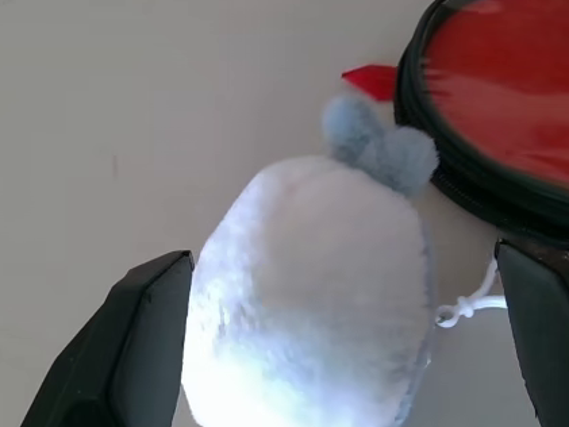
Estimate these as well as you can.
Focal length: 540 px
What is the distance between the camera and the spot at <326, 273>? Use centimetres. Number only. 12.7
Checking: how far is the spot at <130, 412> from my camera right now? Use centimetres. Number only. 8.2
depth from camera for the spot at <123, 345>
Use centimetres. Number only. 8.4
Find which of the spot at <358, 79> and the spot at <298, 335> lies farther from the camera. spot at <358, 79>
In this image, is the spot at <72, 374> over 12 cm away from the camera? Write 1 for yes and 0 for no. 0
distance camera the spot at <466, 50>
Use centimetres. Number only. 25.5
